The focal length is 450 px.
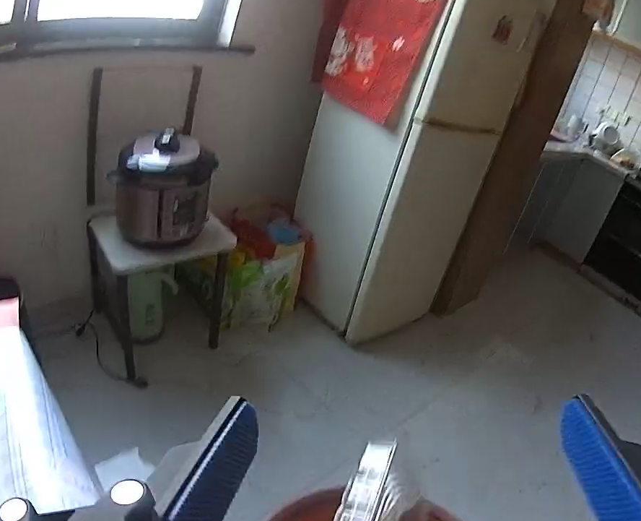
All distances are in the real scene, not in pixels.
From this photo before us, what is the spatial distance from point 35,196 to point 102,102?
35.0 cm

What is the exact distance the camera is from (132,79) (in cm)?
120.2

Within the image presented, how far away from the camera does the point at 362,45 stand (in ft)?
4.348

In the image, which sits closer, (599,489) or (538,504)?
(599,489)

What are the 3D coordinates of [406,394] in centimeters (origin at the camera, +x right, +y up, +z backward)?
(29.3, -47.4, -149.9)

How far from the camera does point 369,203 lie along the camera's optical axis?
1435 mm

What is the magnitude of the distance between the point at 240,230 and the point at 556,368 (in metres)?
1.499

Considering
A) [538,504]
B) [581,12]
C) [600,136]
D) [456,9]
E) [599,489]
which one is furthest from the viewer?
[600,136]

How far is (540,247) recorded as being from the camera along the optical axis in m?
2.919

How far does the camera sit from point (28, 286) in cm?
129.9

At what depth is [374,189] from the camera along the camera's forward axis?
1.405m

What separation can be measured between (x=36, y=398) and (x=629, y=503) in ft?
1.601

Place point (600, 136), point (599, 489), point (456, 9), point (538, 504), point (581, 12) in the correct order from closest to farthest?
1. point (599, 489)
2. point (456, 9)
3. point (538, 504)
4. point (581, 12)
5. point (600, 136)

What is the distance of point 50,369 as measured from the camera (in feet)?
4.060

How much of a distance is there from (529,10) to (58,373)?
6.261 ft

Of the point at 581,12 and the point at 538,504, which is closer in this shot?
the point at 538,504

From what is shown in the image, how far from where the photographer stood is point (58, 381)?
1.210 meters

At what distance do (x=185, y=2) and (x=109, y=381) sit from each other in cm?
126.7

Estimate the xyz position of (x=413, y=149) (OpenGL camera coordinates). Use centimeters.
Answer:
(26.3, 32.6, -125.7)

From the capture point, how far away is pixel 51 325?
1.381 meters

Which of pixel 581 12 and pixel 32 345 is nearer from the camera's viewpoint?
pixel 32 345

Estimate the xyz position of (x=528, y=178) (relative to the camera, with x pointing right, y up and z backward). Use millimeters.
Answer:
(902, 377, -1784)

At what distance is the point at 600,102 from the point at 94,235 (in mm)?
3420
